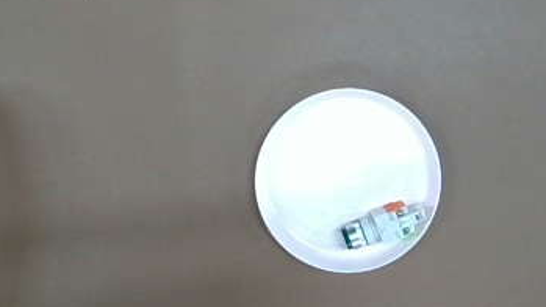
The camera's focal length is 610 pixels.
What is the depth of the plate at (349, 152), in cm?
60.7
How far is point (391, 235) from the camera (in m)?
0.588
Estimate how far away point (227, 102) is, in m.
0.617
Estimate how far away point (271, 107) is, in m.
0.616
